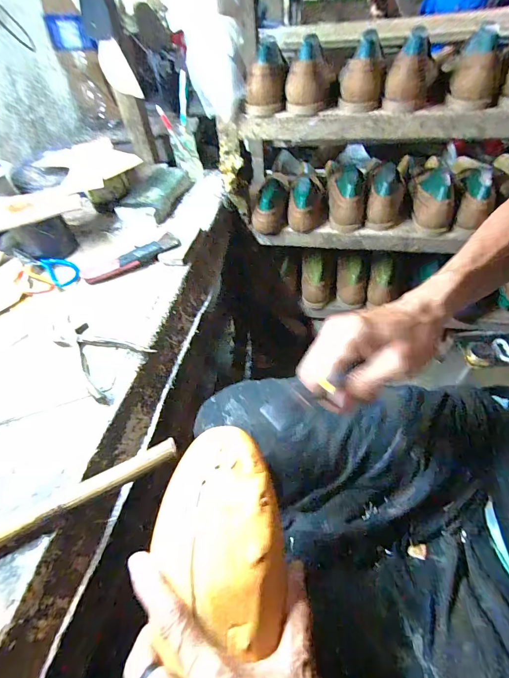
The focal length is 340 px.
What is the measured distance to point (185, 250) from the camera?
63.0 centimetres

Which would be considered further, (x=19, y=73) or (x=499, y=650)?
(x=19, y=73)

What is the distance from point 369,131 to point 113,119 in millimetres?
782

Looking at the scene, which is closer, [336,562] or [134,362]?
[336,562]

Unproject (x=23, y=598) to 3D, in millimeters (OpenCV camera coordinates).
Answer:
(-218, 243, 345)

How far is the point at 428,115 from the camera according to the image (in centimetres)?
57.8

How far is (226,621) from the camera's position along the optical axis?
0.842 ft

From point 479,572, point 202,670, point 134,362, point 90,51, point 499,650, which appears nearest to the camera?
point 202,670

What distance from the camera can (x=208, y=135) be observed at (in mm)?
970

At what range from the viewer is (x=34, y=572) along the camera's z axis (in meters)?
0.354

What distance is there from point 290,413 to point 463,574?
230 millimetres

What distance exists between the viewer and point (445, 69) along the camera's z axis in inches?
24.48

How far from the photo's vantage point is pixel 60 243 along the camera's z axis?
0.652 m

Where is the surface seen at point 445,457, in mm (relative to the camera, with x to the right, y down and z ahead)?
(216, 131, 397)

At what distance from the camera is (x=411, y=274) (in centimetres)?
88.2

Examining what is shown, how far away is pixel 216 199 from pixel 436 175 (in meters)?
0.512

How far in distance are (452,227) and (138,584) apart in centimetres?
82.1

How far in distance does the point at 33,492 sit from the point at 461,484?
47.7cm

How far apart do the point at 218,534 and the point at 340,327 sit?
19.7 cm

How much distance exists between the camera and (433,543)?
15.47 inches

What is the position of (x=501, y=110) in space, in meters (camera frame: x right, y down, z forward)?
(0.427, -0.399, 0.561)

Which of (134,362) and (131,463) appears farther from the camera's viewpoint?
(134,362)

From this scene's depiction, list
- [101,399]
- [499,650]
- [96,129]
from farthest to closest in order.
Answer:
[96,129] > [101,399] > [499,650]
